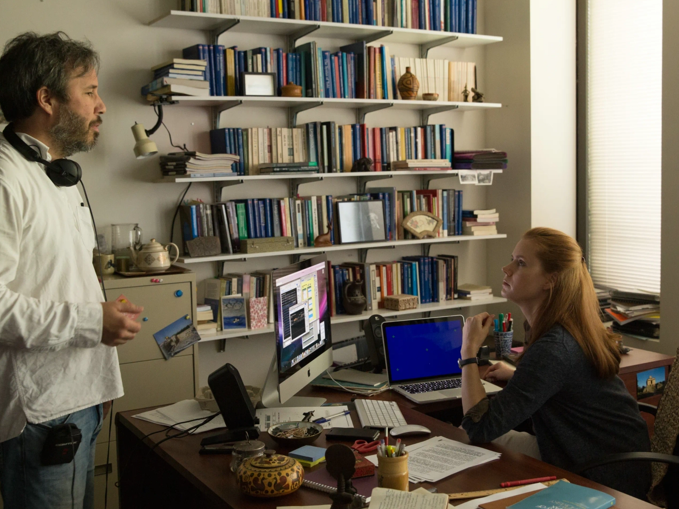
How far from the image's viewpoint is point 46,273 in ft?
5.86

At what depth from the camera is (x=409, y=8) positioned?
4.16 meters

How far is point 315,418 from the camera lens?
90.0 inches

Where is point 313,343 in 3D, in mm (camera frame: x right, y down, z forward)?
(-90, 303, 2492)

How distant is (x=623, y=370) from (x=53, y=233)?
88.9 inches

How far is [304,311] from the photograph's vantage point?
2.39 meters

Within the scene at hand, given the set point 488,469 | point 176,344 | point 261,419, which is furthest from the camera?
point 176,344

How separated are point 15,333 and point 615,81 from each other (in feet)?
12.2

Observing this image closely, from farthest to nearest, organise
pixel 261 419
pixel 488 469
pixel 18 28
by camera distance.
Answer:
pixel 18 28, pixel 261 419, pixel 488 469

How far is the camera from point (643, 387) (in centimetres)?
324

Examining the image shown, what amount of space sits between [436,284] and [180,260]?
158 centimetres

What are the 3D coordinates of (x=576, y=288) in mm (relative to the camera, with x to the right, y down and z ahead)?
(723, 104, 2183)

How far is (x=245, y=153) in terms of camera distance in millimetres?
3738

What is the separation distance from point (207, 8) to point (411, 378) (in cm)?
204

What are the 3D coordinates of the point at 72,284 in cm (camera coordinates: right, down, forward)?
(-66, 7, 184)

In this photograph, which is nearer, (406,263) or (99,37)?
(99,37)

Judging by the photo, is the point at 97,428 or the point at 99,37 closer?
the point at 97,428

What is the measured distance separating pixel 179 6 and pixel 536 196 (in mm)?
2330

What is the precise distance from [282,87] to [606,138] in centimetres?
203

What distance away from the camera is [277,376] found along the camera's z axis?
2203 mm

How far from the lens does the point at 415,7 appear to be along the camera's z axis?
4198 millimetres

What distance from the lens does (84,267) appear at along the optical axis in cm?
192

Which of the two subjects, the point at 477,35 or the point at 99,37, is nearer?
the point at 99,37
